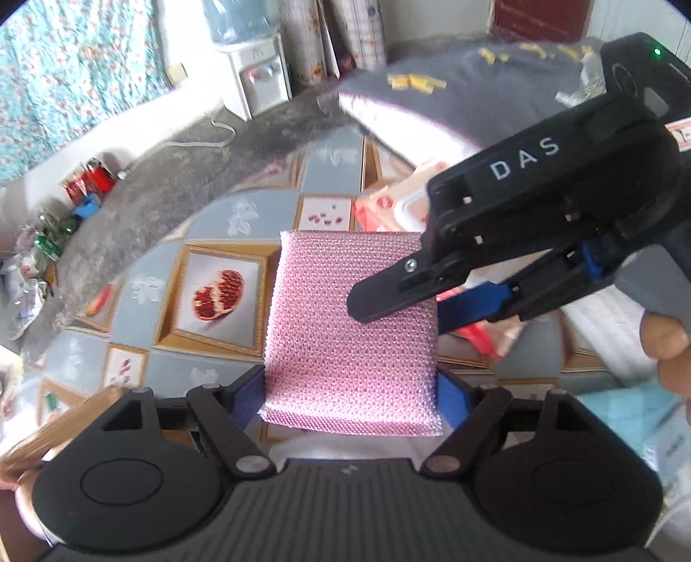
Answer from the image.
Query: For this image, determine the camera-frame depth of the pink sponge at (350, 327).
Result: 14.0 cm.
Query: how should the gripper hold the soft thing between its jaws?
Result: grip it gently by its two sides, since it's soft and will squash if squeezed hard.
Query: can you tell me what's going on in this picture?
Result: a black gripper is holding a pink textured sponge-like pad over a table with a fruit-patterned cover, with a water dispenser and some clutter on the floor behind.
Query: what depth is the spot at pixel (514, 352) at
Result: 25.5 cm.
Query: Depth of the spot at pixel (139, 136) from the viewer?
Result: 122.4 cm.
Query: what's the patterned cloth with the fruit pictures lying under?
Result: the pink textured pad and some packets
